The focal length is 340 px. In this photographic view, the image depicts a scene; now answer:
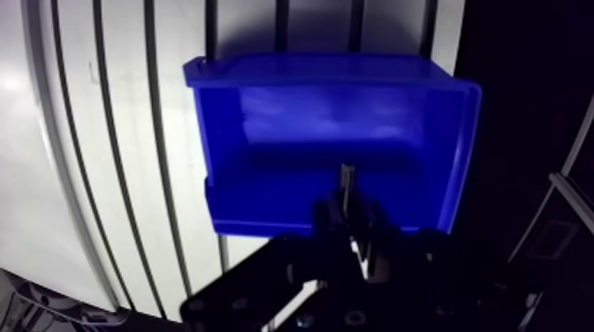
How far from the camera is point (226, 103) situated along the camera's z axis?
9.11 inches

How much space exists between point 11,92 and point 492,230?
1.730 m

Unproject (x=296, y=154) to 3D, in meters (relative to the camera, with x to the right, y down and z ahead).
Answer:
(0.009, -0.012, 0.258)

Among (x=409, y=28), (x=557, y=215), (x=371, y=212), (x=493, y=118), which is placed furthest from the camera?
(x=557, y=215)

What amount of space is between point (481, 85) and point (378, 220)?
1.166 m

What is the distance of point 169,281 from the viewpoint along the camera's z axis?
14.52 inches

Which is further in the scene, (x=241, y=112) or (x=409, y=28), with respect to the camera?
(x=241, y=112)

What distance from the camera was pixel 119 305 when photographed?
422 millimetres

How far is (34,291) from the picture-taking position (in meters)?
0.434

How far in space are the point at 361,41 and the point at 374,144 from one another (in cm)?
7.8

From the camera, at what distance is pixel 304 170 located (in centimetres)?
25.5

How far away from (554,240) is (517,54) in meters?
1.092

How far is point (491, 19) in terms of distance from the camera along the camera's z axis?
3.007 ft

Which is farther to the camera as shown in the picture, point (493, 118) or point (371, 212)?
point (493, 118)

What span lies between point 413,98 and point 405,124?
0.070 feet

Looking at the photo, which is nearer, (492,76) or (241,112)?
(241,112)

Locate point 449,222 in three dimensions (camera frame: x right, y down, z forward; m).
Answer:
(0.101, 0.033, 0.188)

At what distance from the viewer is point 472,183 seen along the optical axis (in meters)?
1.256

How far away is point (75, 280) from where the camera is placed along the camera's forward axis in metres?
0.391

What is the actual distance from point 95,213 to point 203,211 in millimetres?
140

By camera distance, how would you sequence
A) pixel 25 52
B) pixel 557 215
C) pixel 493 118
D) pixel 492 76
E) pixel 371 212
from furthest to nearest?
pixel 557 215, pixel 493 118, pixel 492 76, pixel 25 52, pixel 371 212

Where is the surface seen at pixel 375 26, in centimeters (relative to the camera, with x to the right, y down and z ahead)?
(6.1, -9.6, 20.7)

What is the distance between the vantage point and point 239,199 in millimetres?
233
